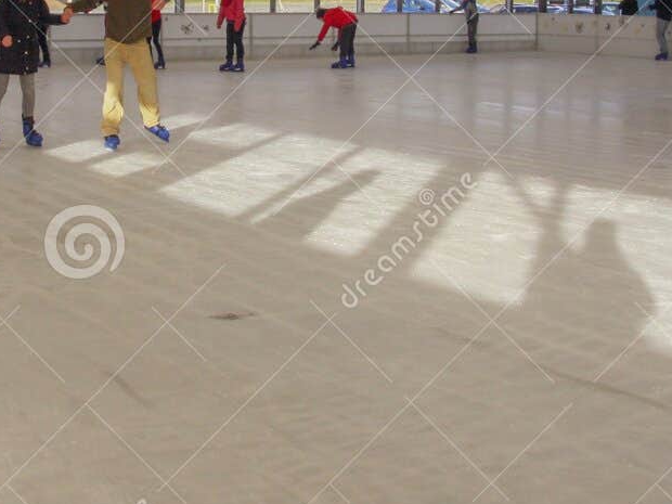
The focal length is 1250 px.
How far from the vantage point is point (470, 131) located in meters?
12.4

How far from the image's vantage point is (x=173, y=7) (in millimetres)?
24396

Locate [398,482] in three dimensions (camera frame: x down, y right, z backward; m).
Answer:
(0.67, 0.18, -3.81)

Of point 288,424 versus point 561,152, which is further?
point 561,152

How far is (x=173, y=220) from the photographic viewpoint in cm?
751

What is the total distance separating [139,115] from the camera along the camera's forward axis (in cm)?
1310

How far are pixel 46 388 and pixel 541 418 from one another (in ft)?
5.74

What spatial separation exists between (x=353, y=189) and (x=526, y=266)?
2.41 m

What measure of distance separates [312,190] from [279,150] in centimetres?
200

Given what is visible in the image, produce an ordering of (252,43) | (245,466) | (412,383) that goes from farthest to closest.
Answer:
(252,43)
(412,383)
(245,466)

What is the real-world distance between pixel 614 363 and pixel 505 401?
699 mm

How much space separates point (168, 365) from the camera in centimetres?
482

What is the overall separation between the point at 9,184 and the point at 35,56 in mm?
2302

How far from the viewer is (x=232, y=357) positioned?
4.94 meters

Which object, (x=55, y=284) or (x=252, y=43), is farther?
(x=252, y=43)

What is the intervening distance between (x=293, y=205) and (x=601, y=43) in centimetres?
2121

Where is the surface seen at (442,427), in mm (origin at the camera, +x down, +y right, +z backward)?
(577, 350, -4289)

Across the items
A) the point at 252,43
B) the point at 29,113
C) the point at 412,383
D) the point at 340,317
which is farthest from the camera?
the point at 252,43

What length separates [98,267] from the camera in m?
6.31

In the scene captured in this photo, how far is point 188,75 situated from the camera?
19.0 m

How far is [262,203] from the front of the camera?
8.17m

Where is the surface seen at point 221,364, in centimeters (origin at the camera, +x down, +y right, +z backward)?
(43, -44, -484)
